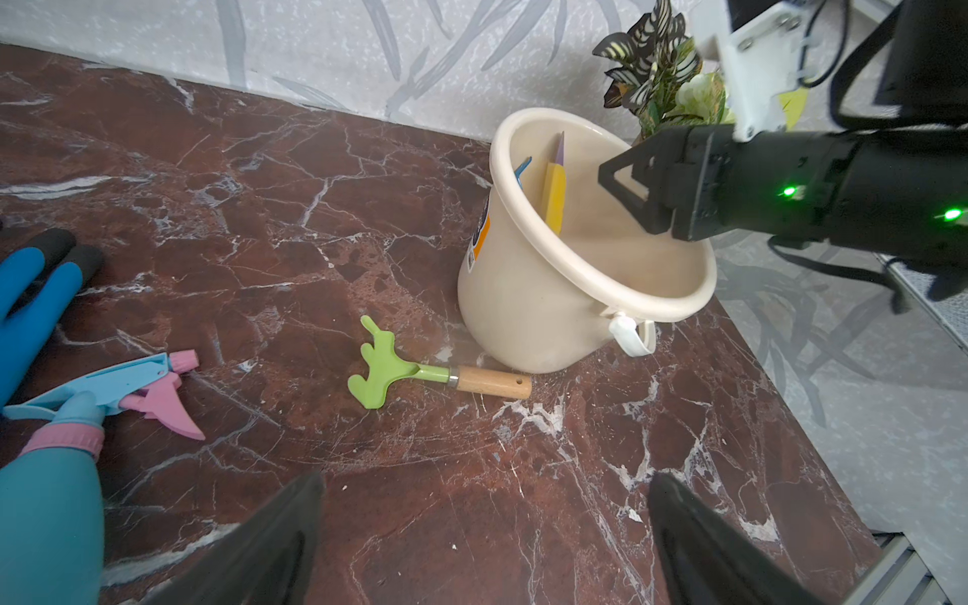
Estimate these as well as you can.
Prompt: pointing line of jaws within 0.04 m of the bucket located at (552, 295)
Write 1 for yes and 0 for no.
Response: 0

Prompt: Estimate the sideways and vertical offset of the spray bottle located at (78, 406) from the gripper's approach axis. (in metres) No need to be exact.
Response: Left 0.25 m; down 0.06 m.

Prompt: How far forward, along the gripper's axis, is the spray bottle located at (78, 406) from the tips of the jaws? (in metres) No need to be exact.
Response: 0.10 m.

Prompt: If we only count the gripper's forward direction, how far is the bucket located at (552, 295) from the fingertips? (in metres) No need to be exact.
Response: 0.17 m.

